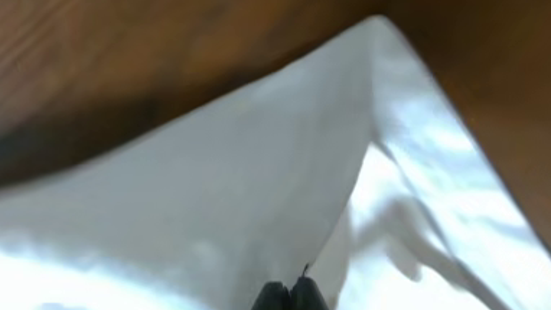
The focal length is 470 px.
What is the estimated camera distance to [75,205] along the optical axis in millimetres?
219

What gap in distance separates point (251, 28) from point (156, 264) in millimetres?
108

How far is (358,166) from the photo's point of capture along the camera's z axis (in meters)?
0.172

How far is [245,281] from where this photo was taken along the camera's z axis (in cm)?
19.5

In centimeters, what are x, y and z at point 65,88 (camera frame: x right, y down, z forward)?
(-9.7, -3.1, 21.8)

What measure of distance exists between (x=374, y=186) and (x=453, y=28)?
62 millimetres

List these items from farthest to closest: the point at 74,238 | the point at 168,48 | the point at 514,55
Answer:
the point at 74,238
the point at 168,48
the point at 514,55

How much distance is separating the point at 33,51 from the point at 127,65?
0.175ft

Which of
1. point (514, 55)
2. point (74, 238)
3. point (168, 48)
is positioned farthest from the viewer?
point (74, 238)

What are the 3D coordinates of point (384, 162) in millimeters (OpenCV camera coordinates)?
(39, 3, 168)

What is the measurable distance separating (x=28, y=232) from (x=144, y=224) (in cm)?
6.3

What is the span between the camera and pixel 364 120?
16.9 cm

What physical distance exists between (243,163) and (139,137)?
0.051 meters

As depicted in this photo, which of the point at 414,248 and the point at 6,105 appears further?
the point at 6,105

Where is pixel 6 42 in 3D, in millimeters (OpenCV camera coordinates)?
(-130, -54, 227)

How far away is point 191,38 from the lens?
0.192m

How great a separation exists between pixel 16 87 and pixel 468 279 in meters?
0.217

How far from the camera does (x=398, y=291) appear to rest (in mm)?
172

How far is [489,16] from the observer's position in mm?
152

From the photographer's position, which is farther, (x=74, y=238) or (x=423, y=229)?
(x=74, y=238)

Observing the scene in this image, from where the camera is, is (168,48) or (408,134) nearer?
(408,134)

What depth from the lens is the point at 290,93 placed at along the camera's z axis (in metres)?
0.180

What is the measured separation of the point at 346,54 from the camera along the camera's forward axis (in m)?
0.170
